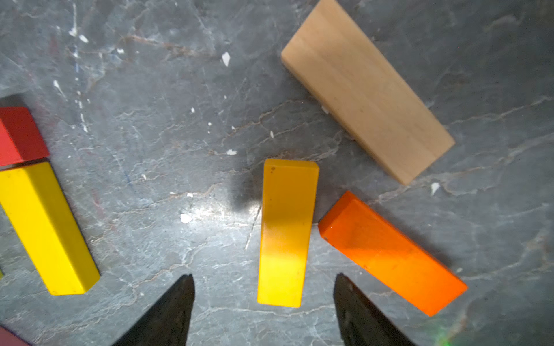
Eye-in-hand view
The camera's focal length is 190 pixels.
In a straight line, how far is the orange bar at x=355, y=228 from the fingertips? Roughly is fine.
2 inches

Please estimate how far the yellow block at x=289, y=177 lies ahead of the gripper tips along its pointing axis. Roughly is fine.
1 inch

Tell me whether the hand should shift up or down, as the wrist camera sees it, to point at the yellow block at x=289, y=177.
up

